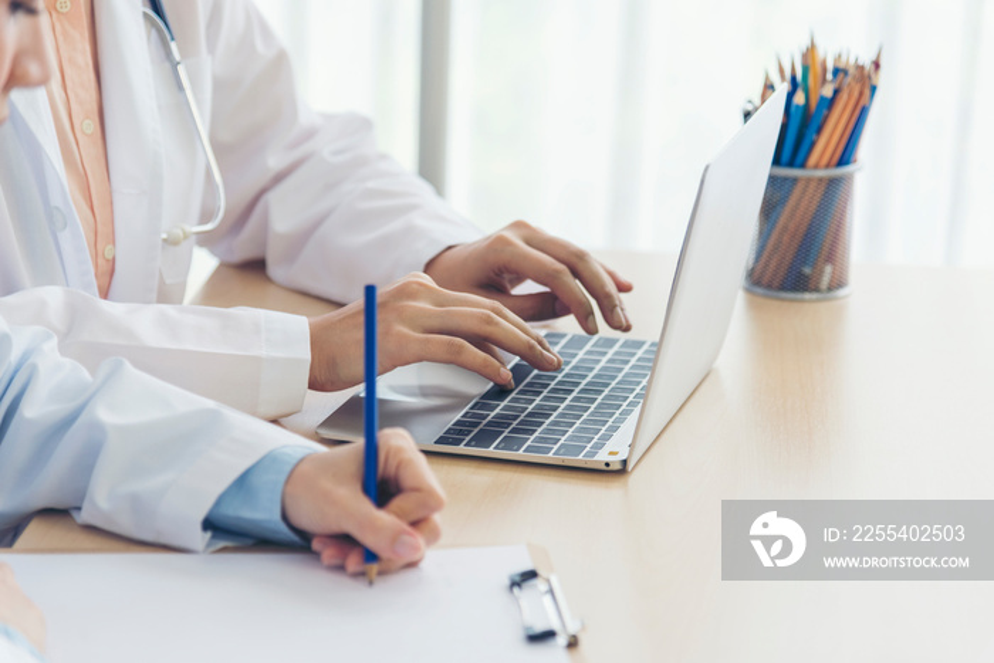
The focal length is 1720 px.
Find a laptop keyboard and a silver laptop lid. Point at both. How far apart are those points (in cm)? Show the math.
Laptop keyboard: pixel (560, 401), depth ≈ 104.0 cm
Silver laptop lid: pixel (710, 270), depth ≈ 99.7 cm
Gap in the image plane ≈ 11.6 cm
Depth gap = 104.0 - 99.7 = 4.3 cm
Distance = √(gap in the image plane² + depth gap²) = √(11.6² + 4.3²) = 12.4 cm
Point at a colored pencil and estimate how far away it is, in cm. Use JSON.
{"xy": [371, 422], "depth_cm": 82.1}
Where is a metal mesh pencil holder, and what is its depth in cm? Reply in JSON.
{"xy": [804, 234], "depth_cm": 127.9}
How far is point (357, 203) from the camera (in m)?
1.328
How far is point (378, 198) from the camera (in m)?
1.330
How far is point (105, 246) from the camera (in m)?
1.213
